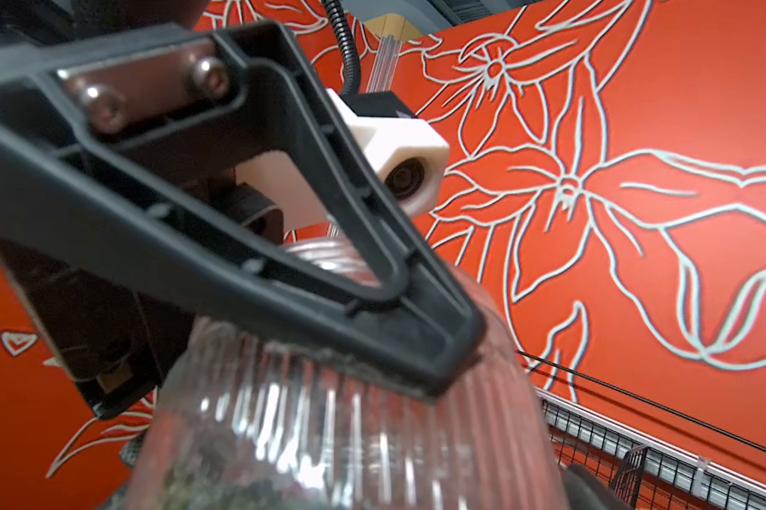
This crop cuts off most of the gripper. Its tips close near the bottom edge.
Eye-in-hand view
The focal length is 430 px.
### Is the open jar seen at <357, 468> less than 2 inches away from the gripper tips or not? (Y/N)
Y.

